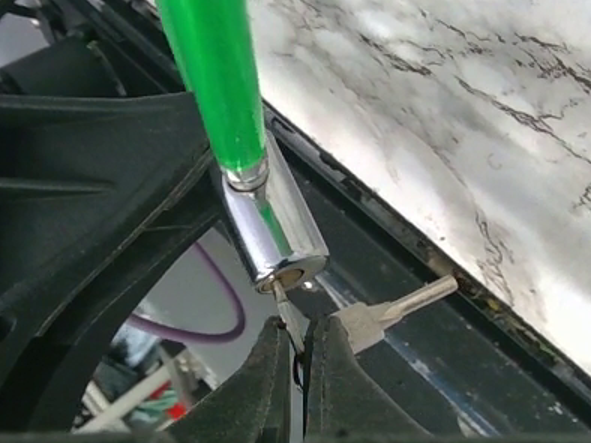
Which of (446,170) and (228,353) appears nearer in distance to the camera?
(446,170)

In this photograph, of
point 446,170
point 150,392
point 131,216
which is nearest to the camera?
point 131,216

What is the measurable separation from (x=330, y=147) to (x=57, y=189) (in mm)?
127

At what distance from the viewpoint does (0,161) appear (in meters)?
0.170

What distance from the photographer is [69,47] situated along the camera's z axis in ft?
1.184

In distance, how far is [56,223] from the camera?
0.161 meters

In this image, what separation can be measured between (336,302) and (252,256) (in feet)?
0.630

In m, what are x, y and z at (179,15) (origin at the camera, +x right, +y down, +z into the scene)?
(-0.017, -0.030, 0.090)

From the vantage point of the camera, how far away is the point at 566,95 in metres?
0.153

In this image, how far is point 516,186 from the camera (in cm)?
18.4

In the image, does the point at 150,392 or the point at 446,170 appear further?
the point at 150,392

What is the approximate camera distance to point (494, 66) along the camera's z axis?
166 mm

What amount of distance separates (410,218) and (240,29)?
0.157 m

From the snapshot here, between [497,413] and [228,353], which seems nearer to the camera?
[497,413]

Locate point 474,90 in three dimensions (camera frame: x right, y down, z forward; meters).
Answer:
(0.054, -0.039, 0.176)

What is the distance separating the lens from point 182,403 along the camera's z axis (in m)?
0.918

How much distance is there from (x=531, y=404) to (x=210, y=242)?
0.873 ft

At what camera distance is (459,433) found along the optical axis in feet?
0.987

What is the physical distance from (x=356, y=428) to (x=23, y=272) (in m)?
0.120

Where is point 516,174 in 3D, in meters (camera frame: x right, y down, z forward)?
(0.069, -0.015, 0.181)

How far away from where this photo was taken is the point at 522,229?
19.2 cm

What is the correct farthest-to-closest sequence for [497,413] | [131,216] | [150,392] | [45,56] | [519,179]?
1. [150,392]
2. [45,56]
3. [497,413]
4. [519,179]
5. [131,216]

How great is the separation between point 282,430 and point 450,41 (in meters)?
0.133
